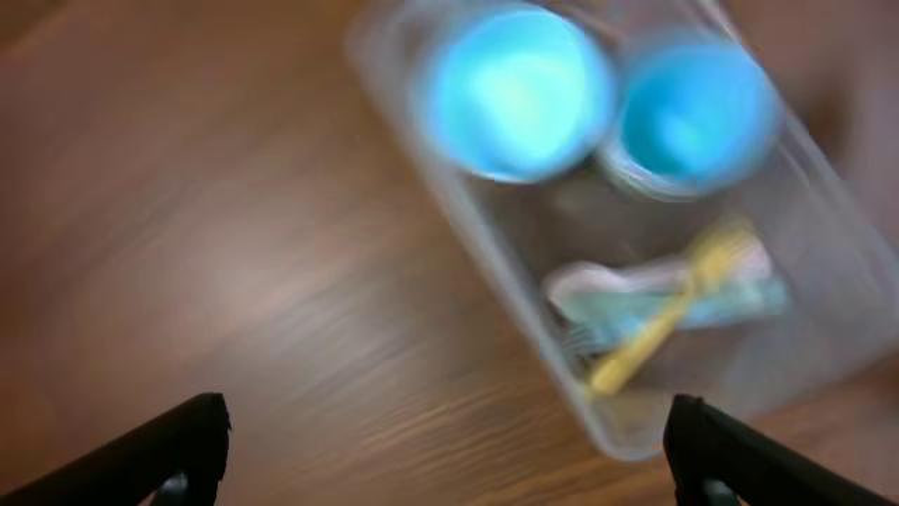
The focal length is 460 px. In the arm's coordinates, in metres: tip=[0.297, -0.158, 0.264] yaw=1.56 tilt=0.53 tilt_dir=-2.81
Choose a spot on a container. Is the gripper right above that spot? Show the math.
Container: at (531, 226)
Where the gripper would land: (514, 309)
Error right in the picture ~ 0.013 m
Error up in the picture ~ 0.066 m
Picture right, in the arm's axes = (cos(yaw), sin(yaw)) = (cos(1.56), sin(1.56)) = (0.011, 1.000)
Picture up, in the arm's axes = (-sin(yaw), cos(yaw)) = (-1.000, 0.011)
Move = error right * picture right + error up * picture up = 0.013 * (0.011, 1.000) + 0.066 * (-1.000, 0.011) = (-0.066, 0.014) m
Target = tip + move = (0.297, -0.158) + (-0.066, 0.014) = (0.231, -0.144) m
Distance to move = sqrt((-0.066)**2 + 0.014**2) = 0.067 m
Lined up (within 0.02 m)? 0.067 >= 0.02, so no
